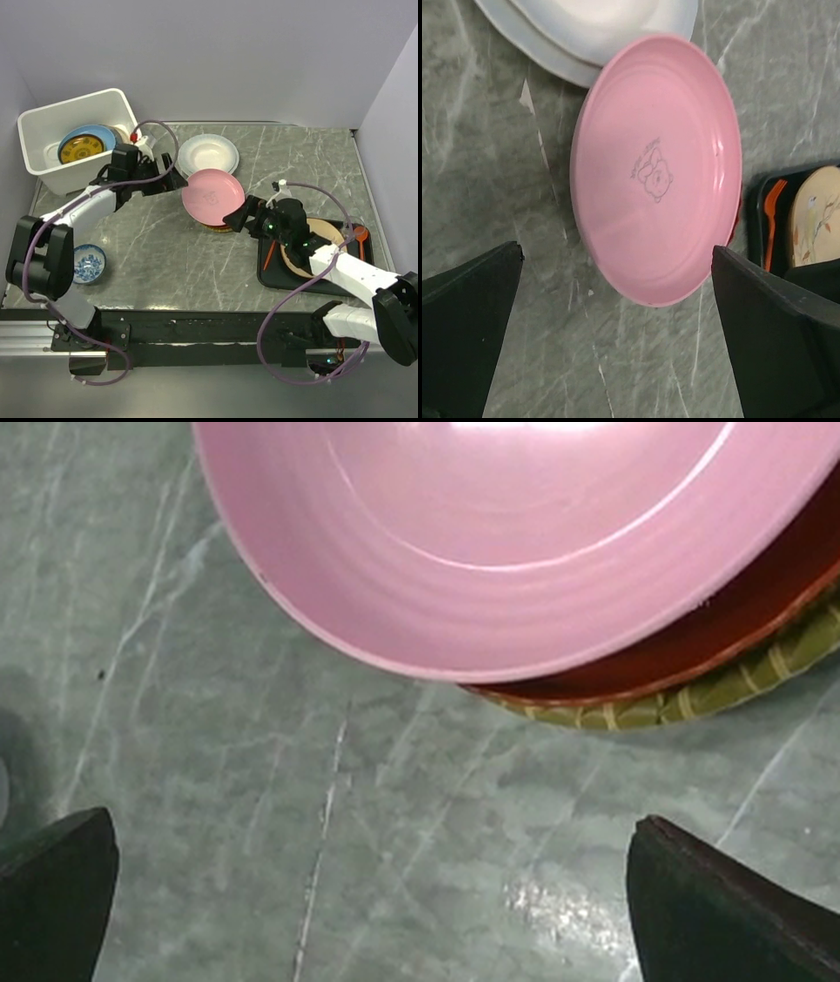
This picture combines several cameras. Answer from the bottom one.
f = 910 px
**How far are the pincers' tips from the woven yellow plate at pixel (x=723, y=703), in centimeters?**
Estimated at 10.0 cm.

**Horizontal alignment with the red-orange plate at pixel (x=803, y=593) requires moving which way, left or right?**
Confirmed: right.

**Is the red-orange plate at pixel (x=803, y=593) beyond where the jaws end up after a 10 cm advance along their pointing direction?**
No.

